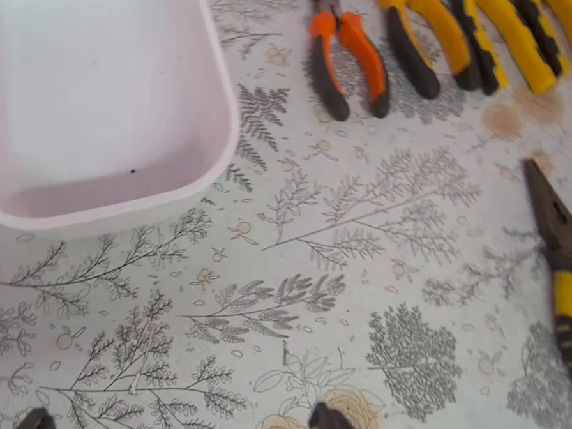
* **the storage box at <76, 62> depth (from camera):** 29.9 centimeters.
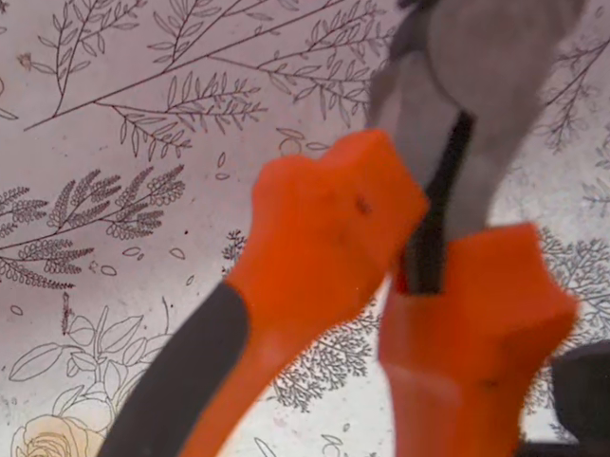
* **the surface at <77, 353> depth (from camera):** 19.5 centimeters.
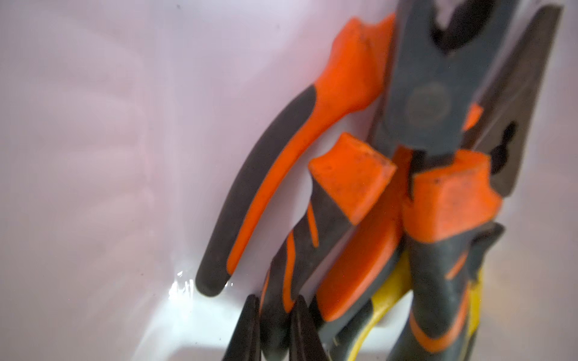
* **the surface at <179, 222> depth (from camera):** 8.3 centimeters.
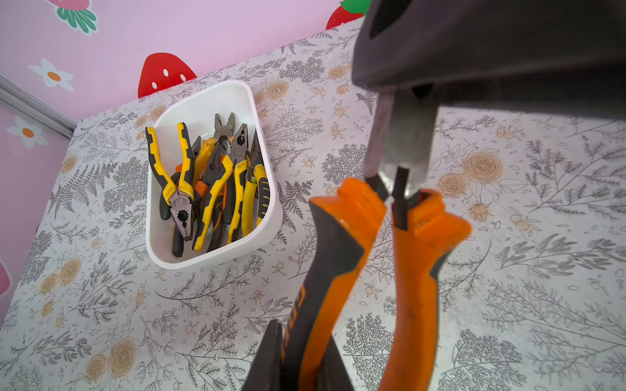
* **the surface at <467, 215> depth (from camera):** 23.0 centimeters.
